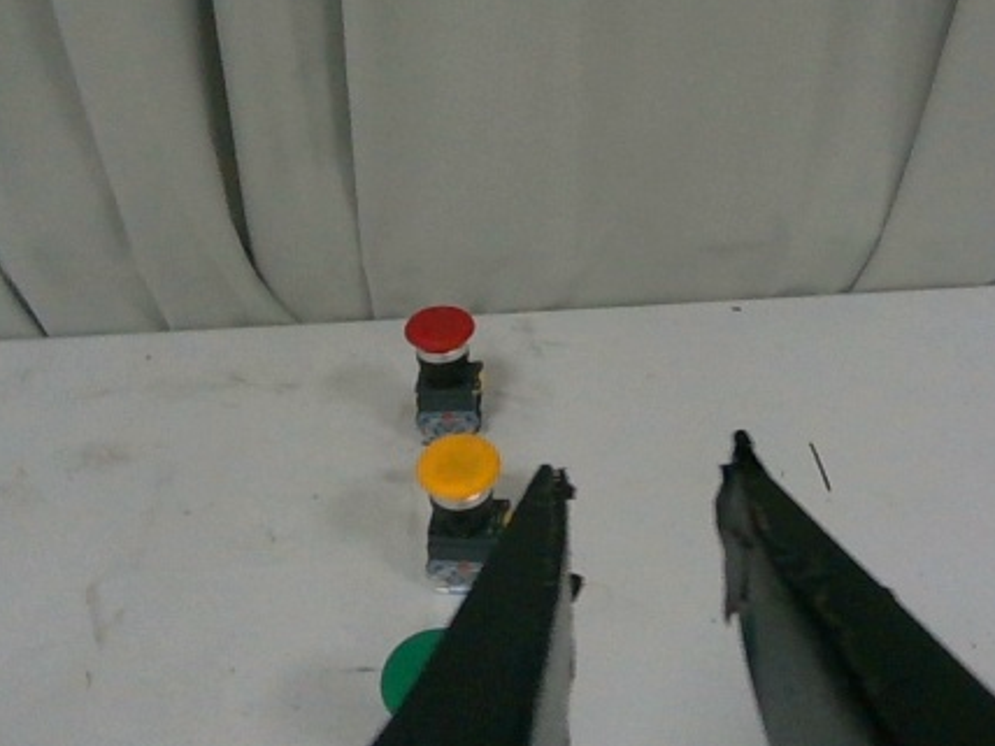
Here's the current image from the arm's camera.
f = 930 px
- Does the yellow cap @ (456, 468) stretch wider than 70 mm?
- no
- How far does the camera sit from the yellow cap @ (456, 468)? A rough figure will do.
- ~410 mm
